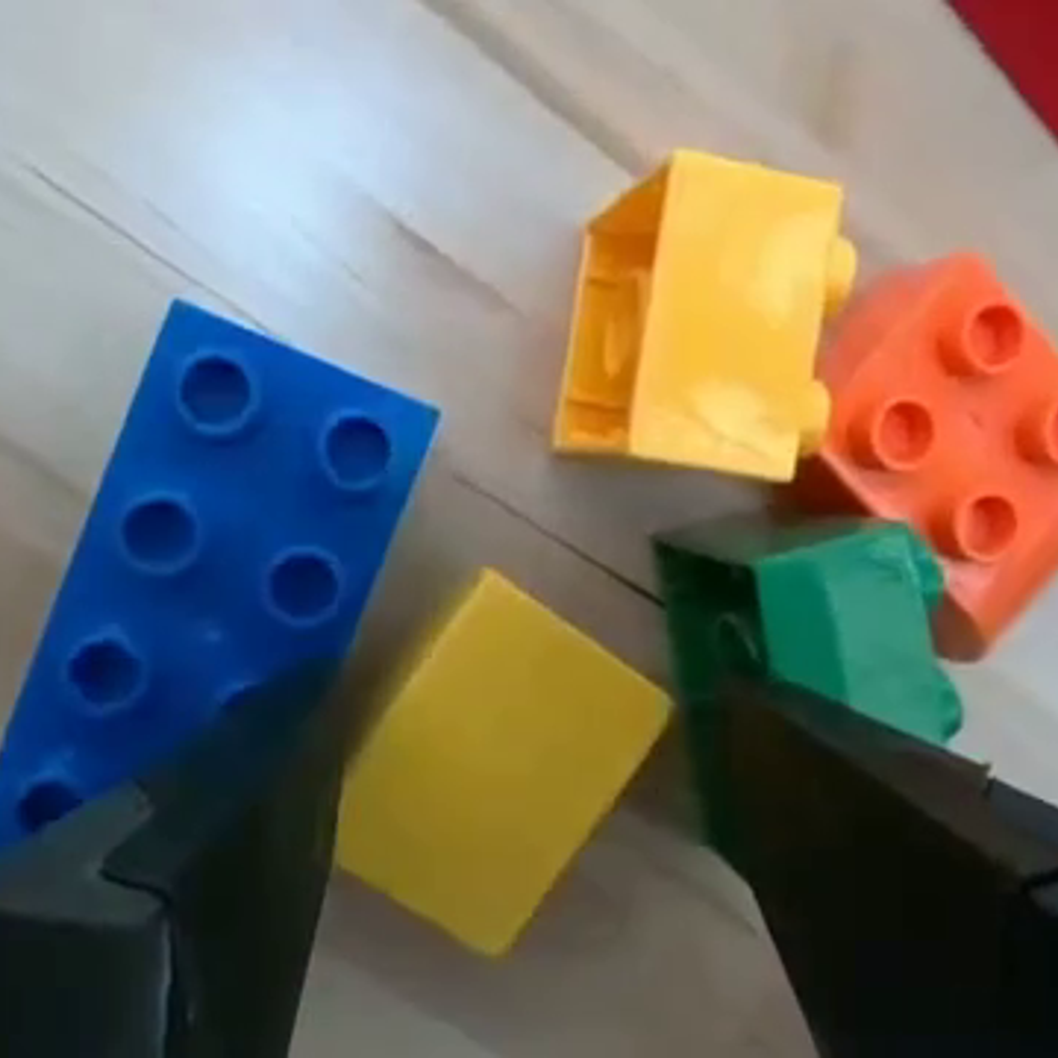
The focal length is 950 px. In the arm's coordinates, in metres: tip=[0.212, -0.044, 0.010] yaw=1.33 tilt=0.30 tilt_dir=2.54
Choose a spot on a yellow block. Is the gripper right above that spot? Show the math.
Yellow block: at (492, 750)
Going straight down, the gripper lands at: (537, 690)
Offset right in the picture ≈ -0.005 m
Offset up in the picture ≈ -0.007 m
Picture right, in the arm's axes = (cos(yaw), sin(yaw)) = (cos(1.33), sin(1.33)) = (0.238, 0.971)
Picture up, in the arm's axes = (-sin(yaw), cos(yaw)) = (-0.971, 0.238)
Move = offset right × picture right + offset up × picture up = -0.005 × (0.238, 0.971) + (-0.007) × (-0.971, 0.238) = (0.006, -0.007) m
New position = tip + move = (0.212, -0.044) + (0.006, -0.007) = (0.218, -0.051) m
Distance to move = √(0.006² + (-0.007)²) = 0.009 m
Lined up (within 0.02 m)? 0.009 < 0.02, so yes
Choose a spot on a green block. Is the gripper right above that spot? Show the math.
Green block: at (830, 618)
Going straight down, the gripper lands at: (537, 690)
Offset right in the picture ≈ 0.031 m
Offset up in the picture ≈ 0.009 m
Picture right, in the arm's axes = (cos(yaw), sin(yaw)) = (cos(1.33), sin(1.33)) = (0.238, 0.971)
Picture up, in the arm's axes = (-sin(yaw), cos(yaw)) = (-0.971, 0.238)
Move = offset right × picture right + offset up × picture up = 0.031 × (0.238, 0.971) + 0.009 × (-0.971, 0.238) = (-0.001, 0.032) m
New position = tip + move = (0.212, -0.044) + (-0.001, 0.032) = (0.211, -0.012) m
Distance to move = √((-0.001)² + 0.032²) = 0.032 m
Lined up (within 0.02 m)? 0.032 ≥ 0.02, so no
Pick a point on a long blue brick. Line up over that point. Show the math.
Long blue brick: at (183, 574)
Going straight down, the gripper lands at: (537, 690)
Offset right in the picture ≈ -0.040 m
Offset up in the picture ≈ 0.014 m
Picture right, in the arm's axes = (cos(yaw), sin(yaw)) = (cos(1.33), sin(1.33)) = (0.238, 0.971)
Picture up, in the arm's axes = (-sin(yaw), cos(yaw)) = (-0.971, 0.238)
Move = offset right × picture right + offset up × picture up = -0.040 × (0.238, 0.971) + 0.014 × (-0.971, 0.238) = (-0.023, -0.036) m
New position = tip + move = (0.212, -0.044) + (-0.023, -0.036) = (0.189, -0.080) m
Distance to move = √((-0.023)² + (-0.036)²) = 0.043 m
Lined up already (within 0.02 m)? 0.043 ≥ 0.02, so no
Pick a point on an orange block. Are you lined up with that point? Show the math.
Orange block: at (962, 442)
Going straight down, the gripper lands at: (537, 690)
Offset right in the picture ≈ 0.053 m
Offset up in the picture ≈ 0.028 m
Picture right, in the arm's axes = (cos(yaw), sin(yaw)) = (cos(1.33), sin(1.33)) = (0.238, 0.971)
Picture up, in the arm's axes = (-sin(yaw), cos(yaw)) = (-0.971, 0.238)
Move = offset right × picture right + offset up × picture up = 0.053 × (0.238, 0.971) + 0.028 × (-0.971, 0.238) = (-0.015, 0.058) m
New position = tip + move = (0.212, -0.044) + (-0.015, 0.058) = (0.197, 0.014) m
Distance to move = √((-0.015)² + 0.058²) = 0.060 m
Lined up (within 0.02 m)? 0.060 ≥ 0.02, so no
